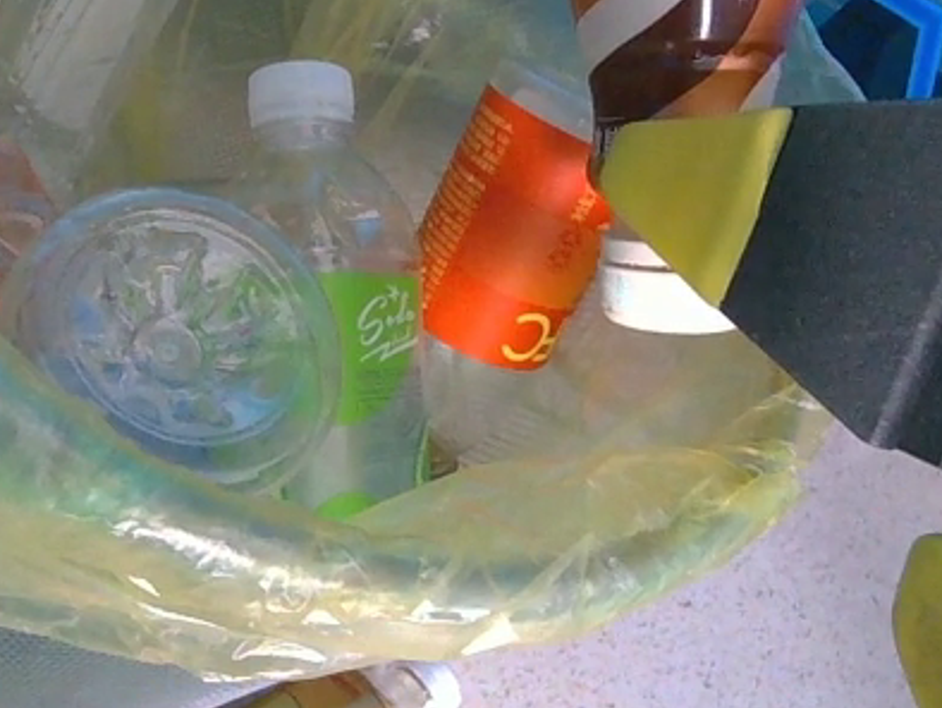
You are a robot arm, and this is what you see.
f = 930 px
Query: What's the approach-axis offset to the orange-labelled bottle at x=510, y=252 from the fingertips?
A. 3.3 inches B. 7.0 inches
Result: B.
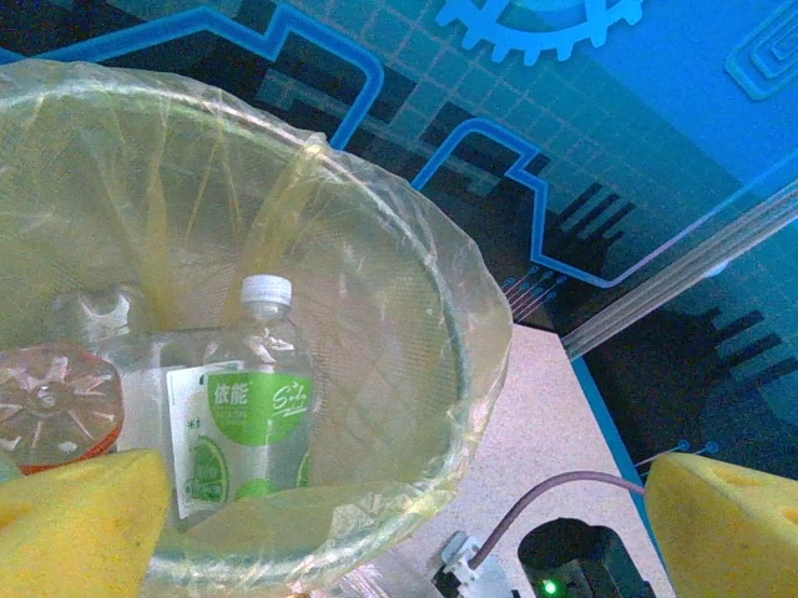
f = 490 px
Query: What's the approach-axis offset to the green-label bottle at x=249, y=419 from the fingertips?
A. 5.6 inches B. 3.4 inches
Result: A.
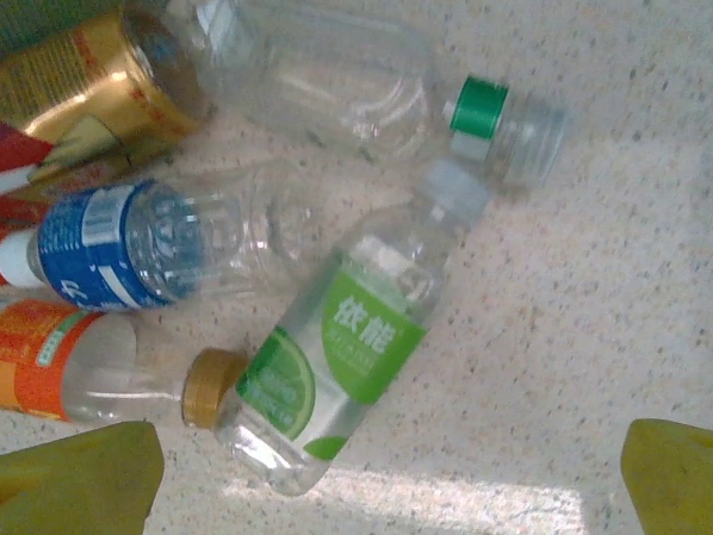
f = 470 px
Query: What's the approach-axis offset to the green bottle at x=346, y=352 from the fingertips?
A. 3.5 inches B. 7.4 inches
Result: A.
